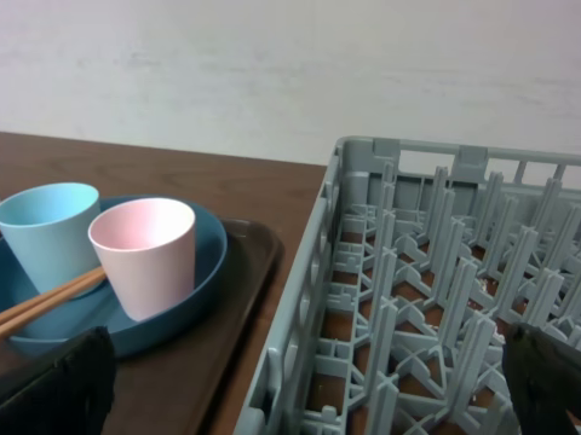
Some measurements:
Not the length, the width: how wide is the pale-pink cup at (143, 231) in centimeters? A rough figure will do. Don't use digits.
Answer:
seven centimetres
